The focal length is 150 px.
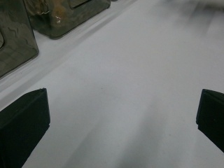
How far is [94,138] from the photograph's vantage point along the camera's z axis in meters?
0.13

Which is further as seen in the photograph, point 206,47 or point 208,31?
point 208,31

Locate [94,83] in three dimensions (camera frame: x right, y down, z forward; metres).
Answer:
(-0.020, 0.000, 0.171)

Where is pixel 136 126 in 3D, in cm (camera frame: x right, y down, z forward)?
(2.3, 4.1, 14.4)

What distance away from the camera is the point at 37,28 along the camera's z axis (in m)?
0.21

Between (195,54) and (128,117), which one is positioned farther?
(195,54)

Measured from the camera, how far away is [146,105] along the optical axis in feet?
0.53

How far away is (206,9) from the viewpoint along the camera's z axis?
13.41 inches

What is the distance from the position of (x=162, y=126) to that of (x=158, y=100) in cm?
3.1

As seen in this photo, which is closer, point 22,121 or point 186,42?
point 22,121

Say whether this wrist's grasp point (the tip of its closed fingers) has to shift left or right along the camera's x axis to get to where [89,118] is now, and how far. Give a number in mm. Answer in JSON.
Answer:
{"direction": "left", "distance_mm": 29}

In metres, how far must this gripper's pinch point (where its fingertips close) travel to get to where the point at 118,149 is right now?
0.05

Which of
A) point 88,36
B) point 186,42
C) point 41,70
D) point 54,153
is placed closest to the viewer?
point 54,153

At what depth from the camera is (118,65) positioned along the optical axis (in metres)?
0.19

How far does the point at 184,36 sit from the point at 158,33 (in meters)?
0.04

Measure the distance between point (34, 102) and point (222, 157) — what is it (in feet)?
0.53

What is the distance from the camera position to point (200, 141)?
14.2cm

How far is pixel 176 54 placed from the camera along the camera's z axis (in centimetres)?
22.3

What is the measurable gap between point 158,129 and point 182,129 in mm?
25

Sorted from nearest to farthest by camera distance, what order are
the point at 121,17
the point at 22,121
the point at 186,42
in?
the point at 22,121, the point at 186,42, the point at 121,17

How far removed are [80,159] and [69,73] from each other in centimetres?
9.4

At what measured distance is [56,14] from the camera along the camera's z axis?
19.0cm

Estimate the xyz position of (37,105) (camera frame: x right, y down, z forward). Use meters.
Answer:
(-0.038, 0.011, 0.077)

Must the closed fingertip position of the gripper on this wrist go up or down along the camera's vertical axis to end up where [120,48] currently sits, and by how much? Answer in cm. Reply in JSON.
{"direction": "up", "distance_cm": 5.8}

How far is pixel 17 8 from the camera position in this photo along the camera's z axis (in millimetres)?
137

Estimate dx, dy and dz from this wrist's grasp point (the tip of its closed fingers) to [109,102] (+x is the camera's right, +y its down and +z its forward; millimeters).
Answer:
(-10, 11, 44)

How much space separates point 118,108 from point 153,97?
0.140ft
